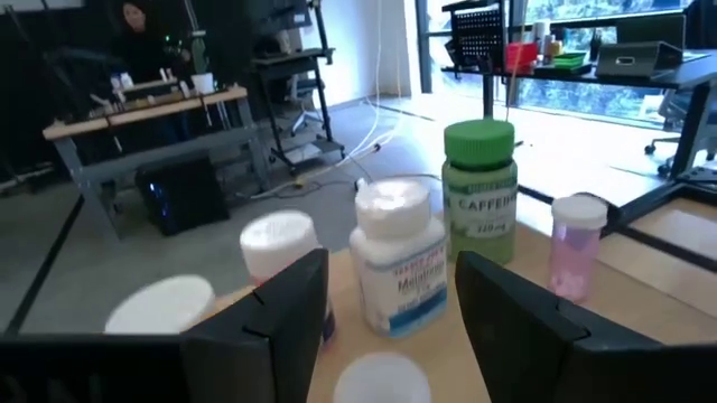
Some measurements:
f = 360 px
### From the wrist camera's view, which side of the green bottle near (480,185) faces toward the gripper: left or right?
Left

### With image rows numbered from the top starting at zero, is the row number of the green bottle near (480,185) smaller than that of the small pink bottle near (577,246)?
Yes

### Which half of the photo should I crop off to keep the green bottle near (480,185), left or right?
Left

### After mirroring the image left-to-right, on which side of the gripper, right or left, would the small pink bottle near (577,246) sit?
Left

